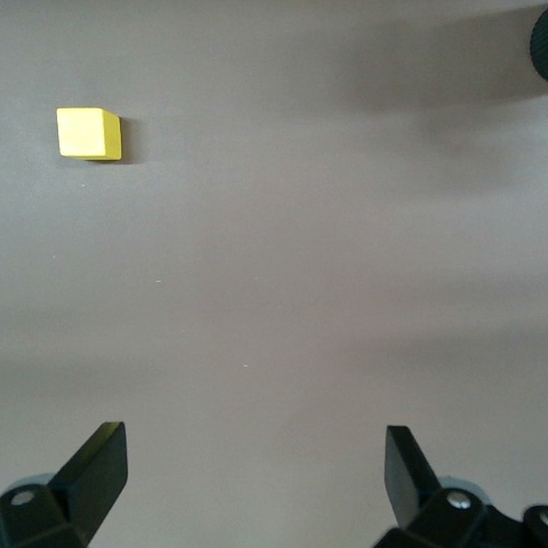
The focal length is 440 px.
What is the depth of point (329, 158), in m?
0.518
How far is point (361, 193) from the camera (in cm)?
52.5
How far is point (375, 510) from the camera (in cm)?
60.2
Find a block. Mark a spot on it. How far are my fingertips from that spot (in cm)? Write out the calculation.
Where the fingertips would meet: at (260, 436), depth ≈ 16.4 cm
Block: at (89, 133), depth ≈ 46.6 cm
Ahead = object depth - fingertip depth = 46.6 - 16.4 = 30.2 cm
Right of the fingertips ≈ -20.1 cm
Down from the fingertips ≈ -21.1 cm
Distance = √(ahead² + right² + down²) = √(30.2² + (-20.1)² + (-21.1)²) = 42.0 cm
